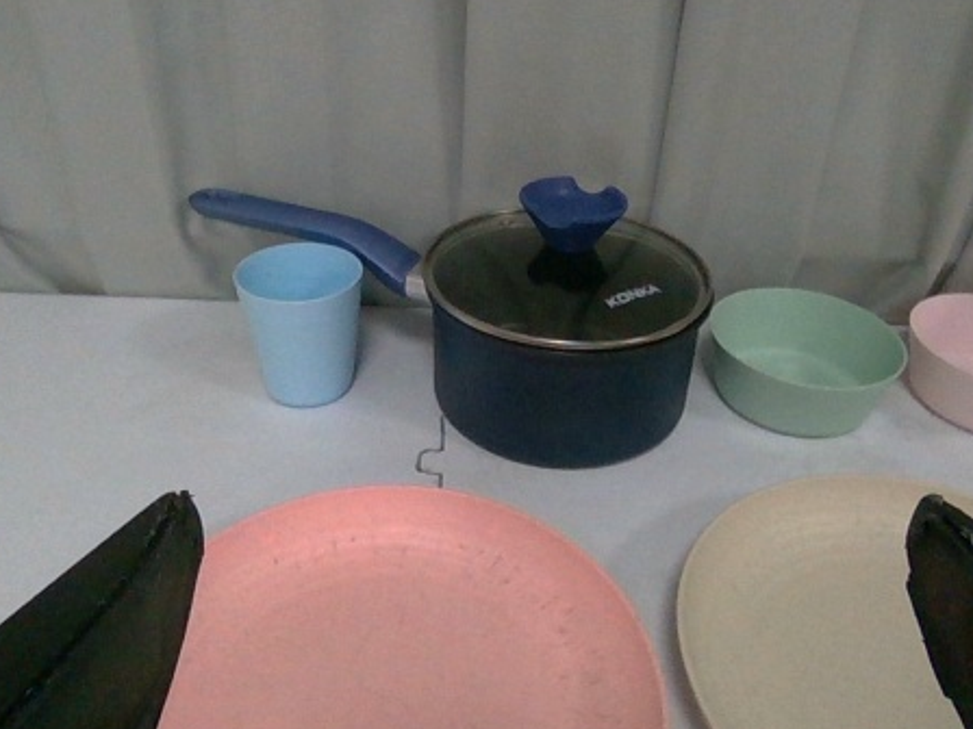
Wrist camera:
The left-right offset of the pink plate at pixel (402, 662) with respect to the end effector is 0.03 meters to the left.
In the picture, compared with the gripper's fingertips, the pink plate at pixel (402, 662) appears lower.
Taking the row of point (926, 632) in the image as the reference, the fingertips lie above it.
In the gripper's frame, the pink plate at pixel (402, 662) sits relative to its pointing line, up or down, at 0.25 meters down.
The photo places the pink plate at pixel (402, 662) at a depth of 0.38 meters.
